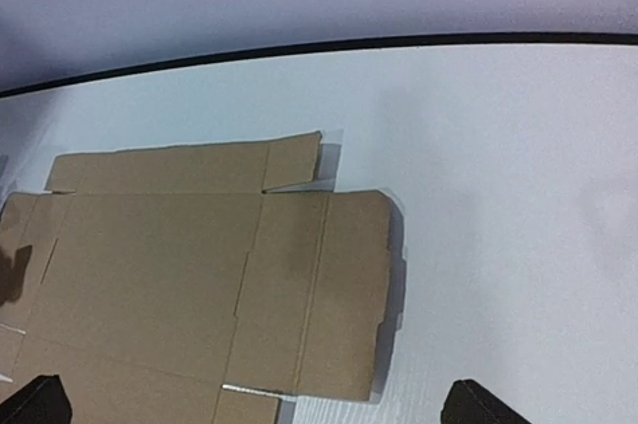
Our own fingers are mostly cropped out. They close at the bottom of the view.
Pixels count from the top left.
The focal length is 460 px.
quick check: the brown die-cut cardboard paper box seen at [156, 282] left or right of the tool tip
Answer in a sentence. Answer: From the hand's current position, the brown die-cut cardboard paper box seen at [156, 282] is to the left.
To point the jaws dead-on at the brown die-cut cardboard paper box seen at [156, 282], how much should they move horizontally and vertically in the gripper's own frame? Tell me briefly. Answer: Move the gripper 9.8 cm left and 18.9 cm down.
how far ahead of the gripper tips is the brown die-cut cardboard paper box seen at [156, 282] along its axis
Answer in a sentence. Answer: Depth-wise, along the approach, the brown die-cut cardboard paper box seen at [156, 282] lies in front of the fingers by 27.9 cm.
